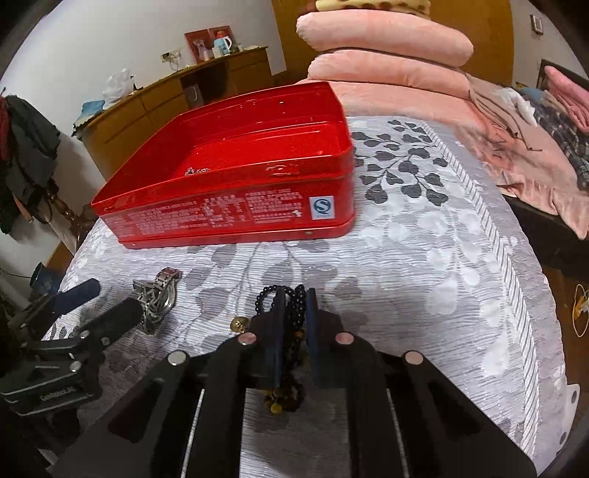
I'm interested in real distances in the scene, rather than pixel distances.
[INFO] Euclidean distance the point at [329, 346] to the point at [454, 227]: 6 inches
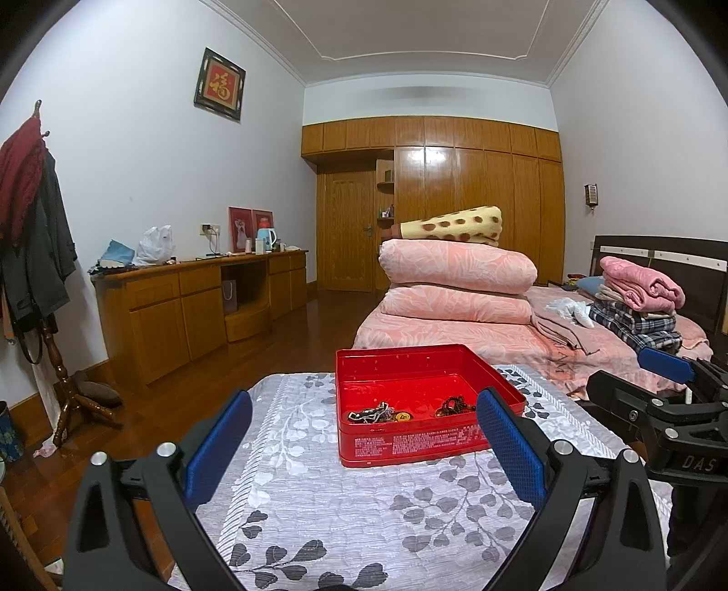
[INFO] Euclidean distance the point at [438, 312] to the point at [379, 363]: 25 inches
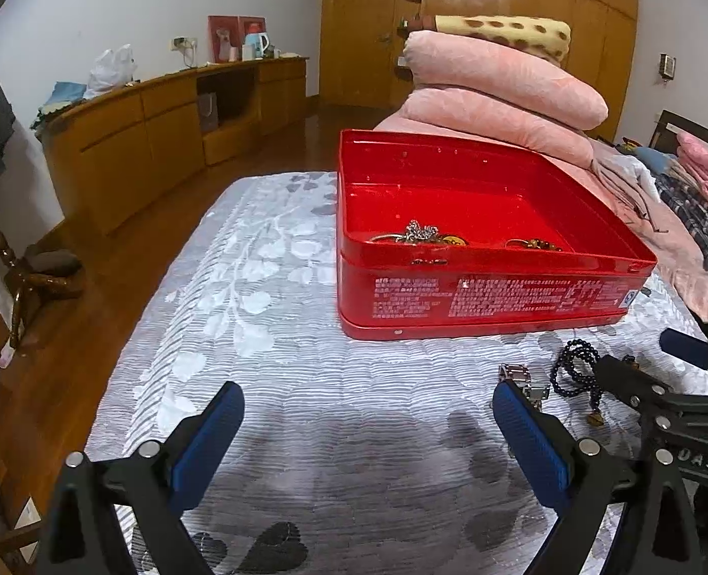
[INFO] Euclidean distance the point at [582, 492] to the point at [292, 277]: 8 inches
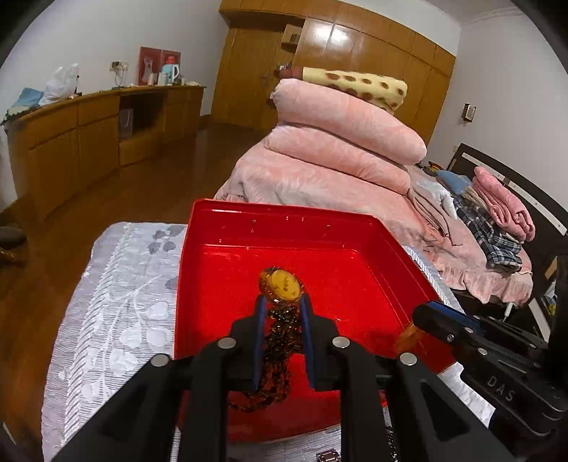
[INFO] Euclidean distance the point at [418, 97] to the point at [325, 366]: 145 inches
